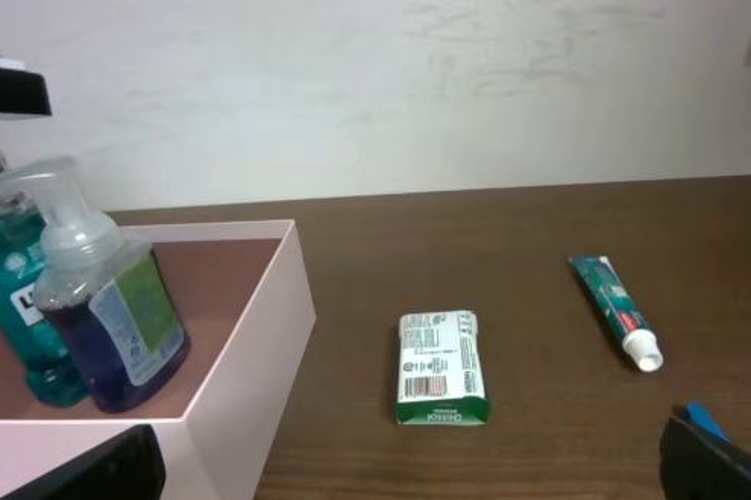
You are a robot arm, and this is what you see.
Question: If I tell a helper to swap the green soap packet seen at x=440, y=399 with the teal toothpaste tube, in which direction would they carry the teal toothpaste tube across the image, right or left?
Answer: Left.

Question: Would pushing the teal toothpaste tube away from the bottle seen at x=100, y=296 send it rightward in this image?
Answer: Yes.

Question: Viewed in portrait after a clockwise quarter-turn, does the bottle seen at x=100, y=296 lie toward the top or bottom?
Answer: Top.

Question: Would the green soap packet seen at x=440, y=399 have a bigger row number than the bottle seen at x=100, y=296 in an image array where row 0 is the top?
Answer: Yes.

